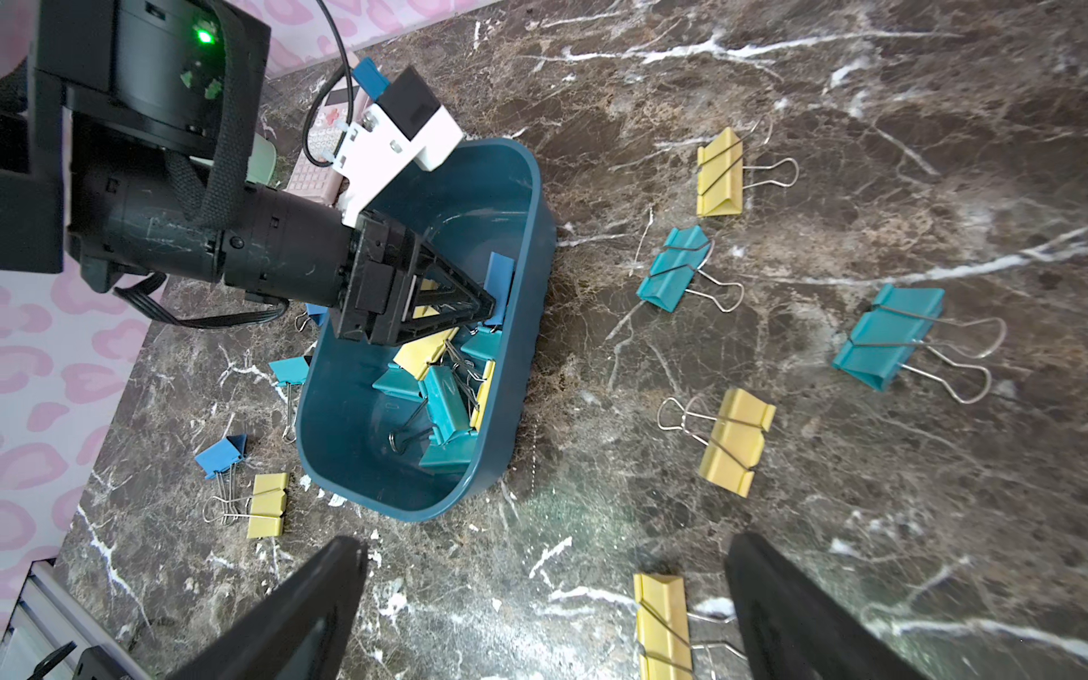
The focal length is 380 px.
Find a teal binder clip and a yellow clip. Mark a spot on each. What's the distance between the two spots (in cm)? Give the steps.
Teal binder clip: pixel (678, 263), depth ≈ 24.3 cm
Yellow clip: pixel (719, 157), depth ≈ 25.6 cm
Difference across the image ≈ 7.6 cm
Depth difference = 25.6 − 24.3 = 1.3 cm
Total distance = √(difference across the image² + depth difference²) = √(7.6² + 1.3²) = 7.7 cm
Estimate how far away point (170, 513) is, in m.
0.420
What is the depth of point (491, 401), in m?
0.218
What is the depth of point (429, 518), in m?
0.216
